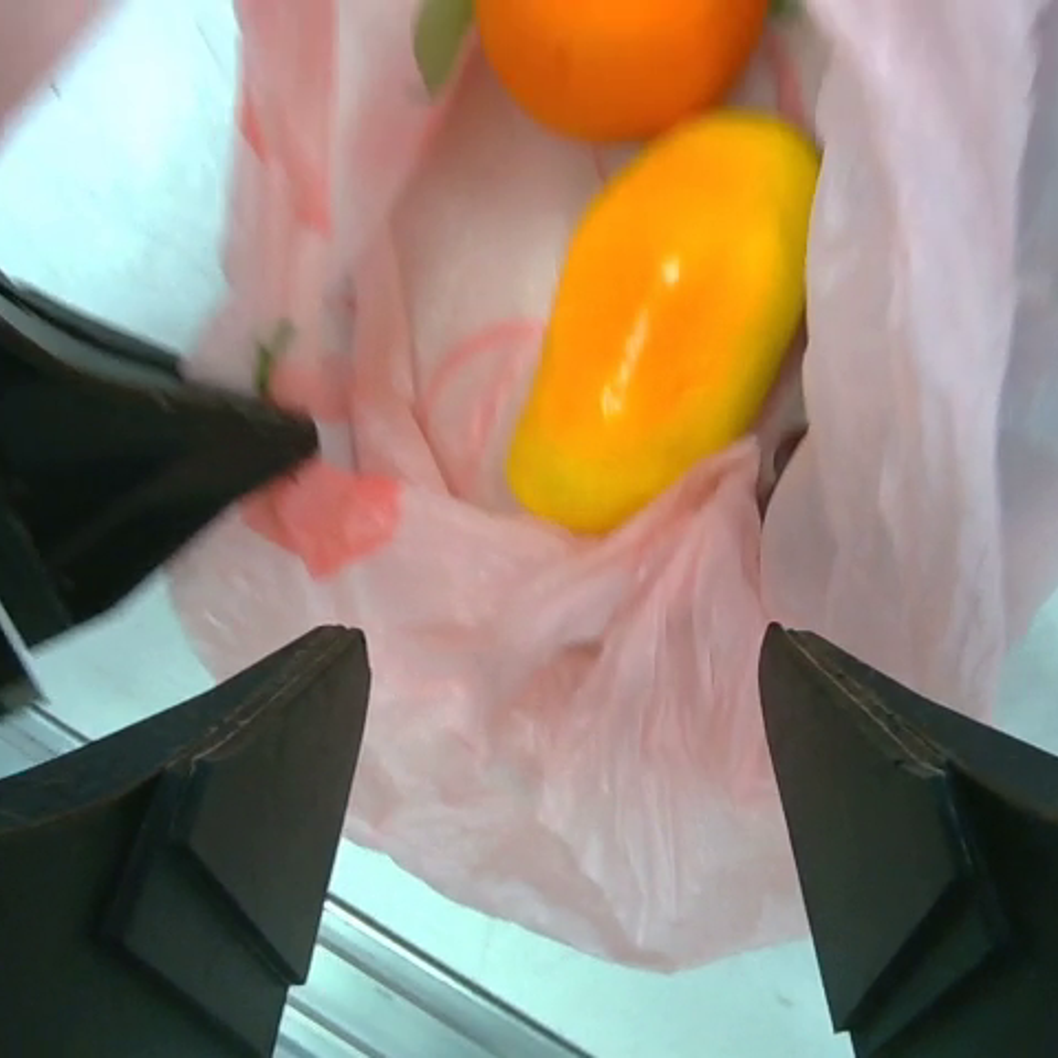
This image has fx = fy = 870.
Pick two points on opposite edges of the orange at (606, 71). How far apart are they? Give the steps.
Physical size ≈ 6.4 cm
Endpoints: (494, 71), (741, 71)
Size in the image = 741 - 494 = 247 px
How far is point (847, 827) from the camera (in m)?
0.11
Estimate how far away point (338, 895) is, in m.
0.31
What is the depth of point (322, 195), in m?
0.19
